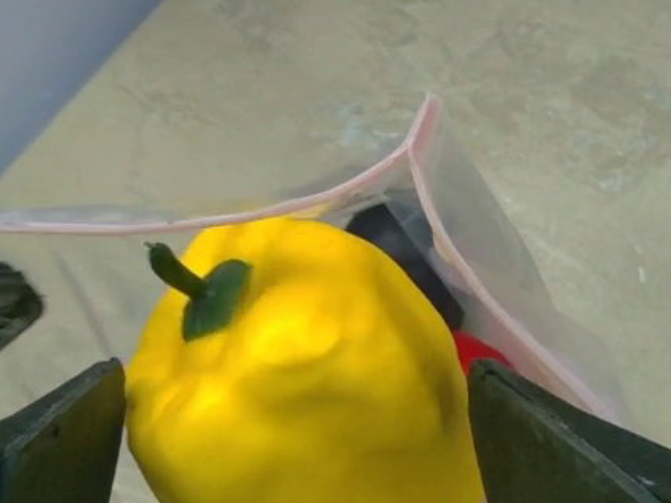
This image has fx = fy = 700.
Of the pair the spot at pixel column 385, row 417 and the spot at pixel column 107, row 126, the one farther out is the spot at pixel column 107, row 126.
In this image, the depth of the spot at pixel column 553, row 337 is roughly 0.381 m.
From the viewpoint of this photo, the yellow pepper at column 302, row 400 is 0.128 m away.
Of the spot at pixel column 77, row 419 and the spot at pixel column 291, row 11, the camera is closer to the spot at pixel column 77, row 419.
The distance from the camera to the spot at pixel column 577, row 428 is 0.100 m.
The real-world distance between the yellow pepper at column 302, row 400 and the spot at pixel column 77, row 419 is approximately 0.040 m.
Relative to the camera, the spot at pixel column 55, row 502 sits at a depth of 0.102 m.
